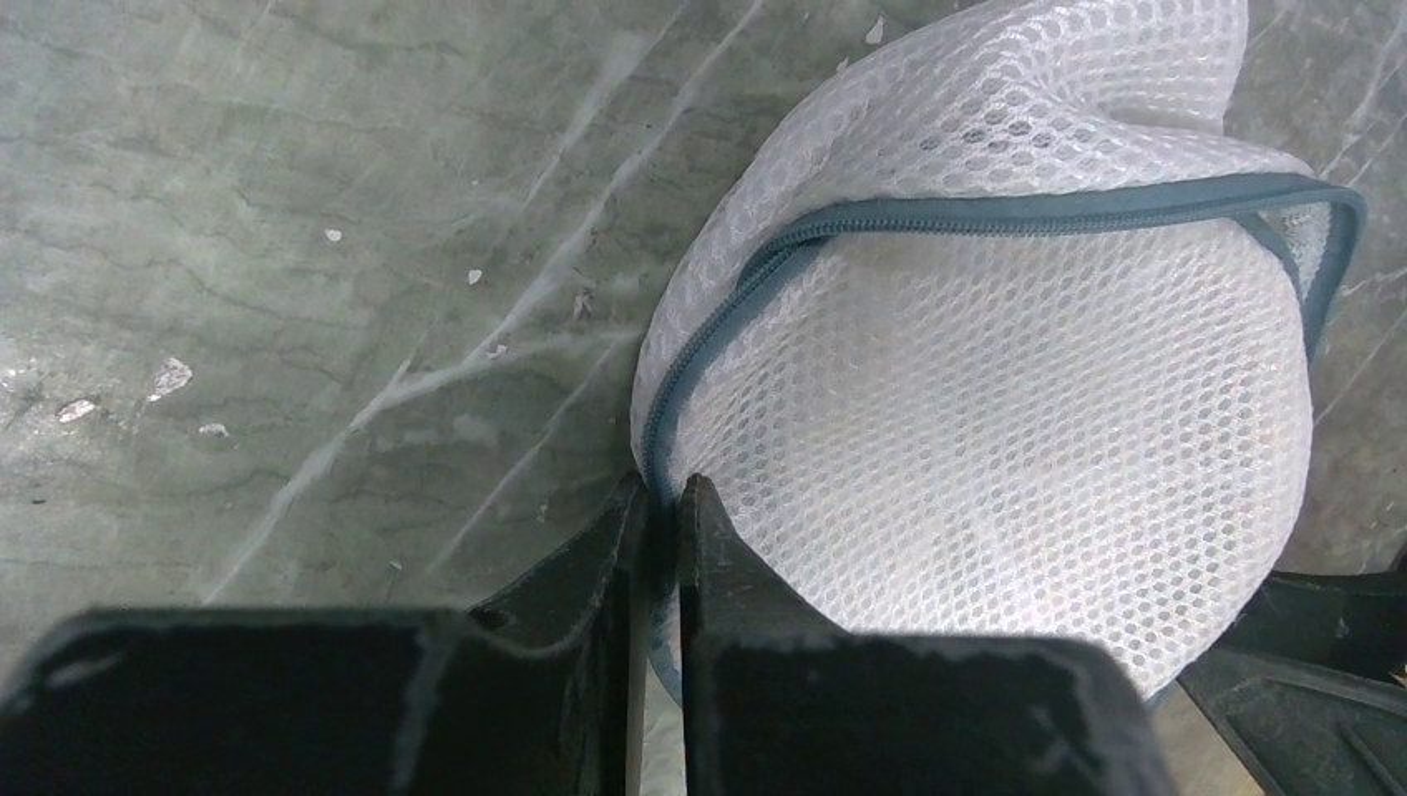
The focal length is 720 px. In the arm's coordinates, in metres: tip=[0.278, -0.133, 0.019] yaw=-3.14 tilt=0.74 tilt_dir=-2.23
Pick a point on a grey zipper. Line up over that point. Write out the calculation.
Grey zipper: at (1233, 198)
Going straight down, the gripper lands at: (652, 470)
Error right in the picture ≈ 0.082 m
Error up in the picture ≈ 0.060 m
Picture right, in the arm's axes = (cos(yaw), sin(yaw)) = (cos(-3.14), sin(-3.14)) = (-1.000, -0.002)
Picture up, in the arm's axes = (-sin(yaw), cos(yaw)) = (0.002, -1.000)
Move = error right × picture right + error up × picture up = 0.082 × (-1.000, -0.002) + 0.060 × (0.002, -1.000) = (-0.082, -0.060) m
Goal = tip + move = (0.278, -0.133) + (-0.082, -0.060) = (0.196, -0.193) m
Distance to move = √((-0.082)² + (-0.060)²) = 0.102 m
Lined up before moving (within 0.02 m)? 0.102 ≥ 0.02, so no
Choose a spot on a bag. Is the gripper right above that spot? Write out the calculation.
Bag: at (974, 373)
Going straight down, the gripper lands at: (652, 470)
Error right in the picture ≈ 0.057 m
Error up in the picture ≈ 0.024 m
Picture right, in the arm's axes = (cos(yaw), sin(yaw)) = (cos(-3.14), sin(-3.14)) = (-1.000, -0.002)
Picture up, in the arm's axes = (-sin(yaw), cos(yaw)) = (0.002, -1.000)
Move = error right × picture right + error up × picture up = 0.057 × (-1.000, -0.002) + 0.024 × (0.002, -1.000) = (-0.057, -0.024) m
Goal = tip + move = (0.278, -0.133) + (-0.057, -0.024) = (0.221, -0.157) m
Distance to move = √((-0.057)² + (-0.024)²) = 0.062 m
Lined up (within 0.02 m)? 0.062 ≥ 0.02, so no
